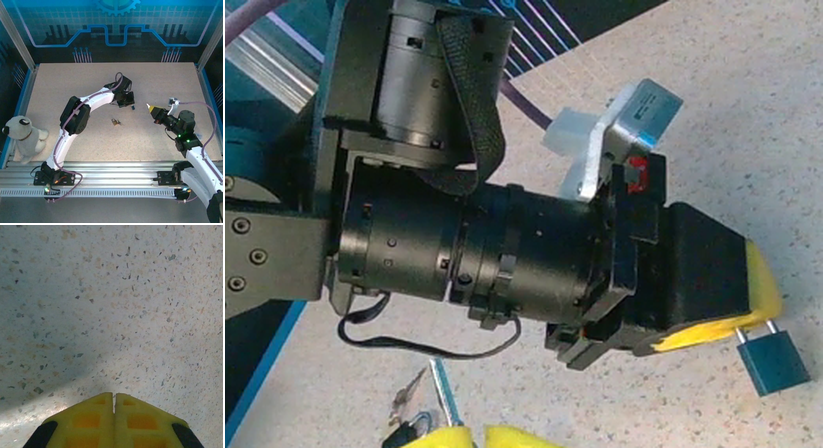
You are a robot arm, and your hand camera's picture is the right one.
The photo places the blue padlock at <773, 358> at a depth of 28 cm.
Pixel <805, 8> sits 46 cm from the camera.
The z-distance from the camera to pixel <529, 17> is 68 cm.
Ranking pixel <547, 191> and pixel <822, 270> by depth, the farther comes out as pixel <547, 191>.
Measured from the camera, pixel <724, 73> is 48 cm away.
